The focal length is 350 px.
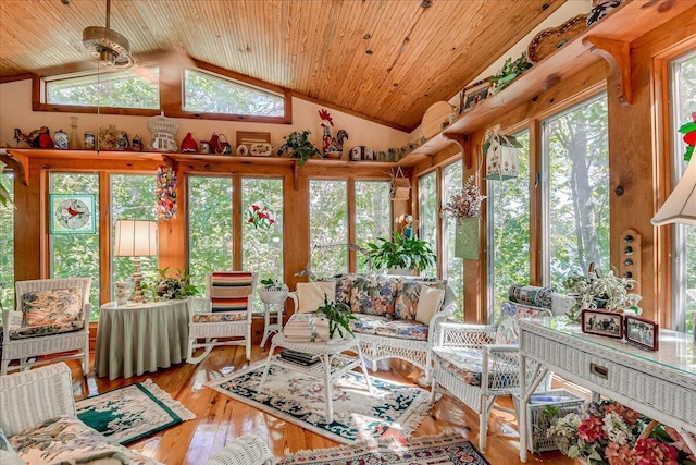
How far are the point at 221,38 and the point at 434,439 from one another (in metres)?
4.12

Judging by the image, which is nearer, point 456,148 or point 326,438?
point 326,438

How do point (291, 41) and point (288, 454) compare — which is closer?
point (288, 454)

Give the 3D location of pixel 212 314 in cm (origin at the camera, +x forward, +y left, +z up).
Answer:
(370, 144, -87)

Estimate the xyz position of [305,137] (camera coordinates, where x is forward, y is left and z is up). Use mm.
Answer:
(4426, 548, 1208)

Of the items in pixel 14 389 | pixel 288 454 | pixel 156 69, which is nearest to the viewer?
pixel 14 389

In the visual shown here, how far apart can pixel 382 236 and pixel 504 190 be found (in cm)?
214

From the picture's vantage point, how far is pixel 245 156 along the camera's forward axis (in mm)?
4363

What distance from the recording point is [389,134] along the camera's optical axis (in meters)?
4.86

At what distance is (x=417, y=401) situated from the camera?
8.89ft

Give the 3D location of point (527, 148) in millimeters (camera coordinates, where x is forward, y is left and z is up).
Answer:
(2723, -1413, 657)

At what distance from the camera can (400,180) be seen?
4.69 m

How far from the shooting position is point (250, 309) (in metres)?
3.79

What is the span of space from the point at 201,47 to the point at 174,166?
1.45 metres

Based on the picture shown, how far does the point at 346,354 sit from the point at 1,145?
15.2 ft

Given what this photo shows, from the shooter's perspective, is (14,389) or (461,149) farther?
(461,149)

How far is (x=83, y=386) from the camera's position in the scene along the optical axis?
3.04 m

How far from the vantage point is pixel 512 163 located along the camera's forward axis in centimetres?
246

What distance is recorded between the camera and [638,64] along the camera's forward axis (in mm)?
1787

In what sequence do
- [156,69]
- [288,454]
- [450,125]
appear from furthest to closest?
[156,69] > [450,125] > [288,454]

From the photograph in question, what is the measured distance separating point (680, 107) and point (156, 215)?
16.2 ft

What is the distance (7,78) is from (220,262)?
3.23m

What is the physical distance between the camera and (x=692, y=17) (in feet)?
5.09
